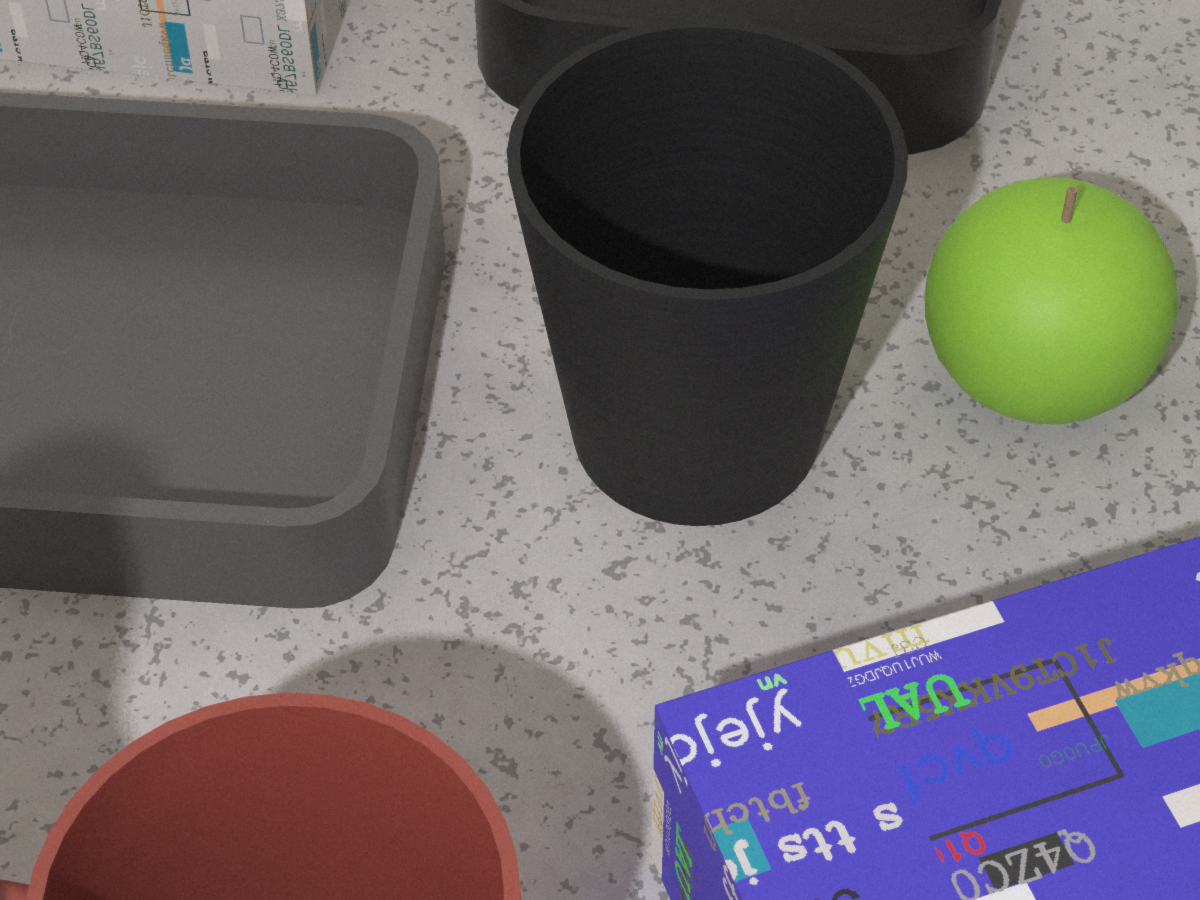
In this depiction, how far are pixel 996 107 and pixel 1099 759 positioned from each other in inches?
10.56

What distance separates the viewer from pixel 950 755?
20.01 inches

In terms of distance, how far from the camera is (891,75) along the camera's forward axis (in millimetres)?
686

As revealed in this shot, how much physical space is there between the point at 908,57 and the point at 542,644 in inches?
7.80

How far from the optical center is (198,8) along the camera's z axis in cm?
70.6

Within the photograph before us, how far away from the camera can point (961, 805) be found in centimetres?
50.1

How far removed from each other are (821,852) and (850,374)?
0.192 meters

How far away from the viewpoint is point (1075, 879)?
19.29 inches

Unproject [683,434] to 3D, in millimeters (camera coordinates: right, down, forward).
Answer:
(20, -4, 589)

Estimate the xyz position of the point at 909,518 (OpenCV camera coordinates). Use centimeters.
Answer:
(7.7, 1.7, 62.7)

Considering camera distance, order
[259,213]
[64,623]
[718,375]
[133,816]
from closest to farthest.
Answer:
[133,816] < [718,375] < [64,623] < [259,213]

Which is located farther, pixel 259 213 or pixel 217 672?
pixel 259 213

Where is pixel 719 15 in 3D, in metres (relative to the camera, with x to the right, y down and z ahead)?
(0.035, -0.129, 0.742)

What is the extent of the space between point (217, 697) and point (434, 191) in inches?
5.82

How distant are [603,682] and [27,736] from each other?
5.35 inches

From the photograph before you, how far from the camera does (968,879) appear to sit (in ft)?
1.608

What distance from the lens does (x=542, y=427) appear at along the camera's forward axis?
64.6 centimetres

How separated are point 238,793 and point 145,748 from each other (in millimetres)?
32

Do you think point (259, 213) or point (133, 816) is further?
point (259, 213)

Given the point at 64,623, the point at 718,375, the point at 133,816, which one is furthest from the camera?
the point at 64,623

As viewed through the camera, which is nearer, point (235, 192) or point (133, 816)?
point (133, 816)

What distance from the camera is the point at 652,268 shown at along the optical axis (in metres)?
0.643

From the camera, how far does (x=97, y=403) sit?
64.8cm
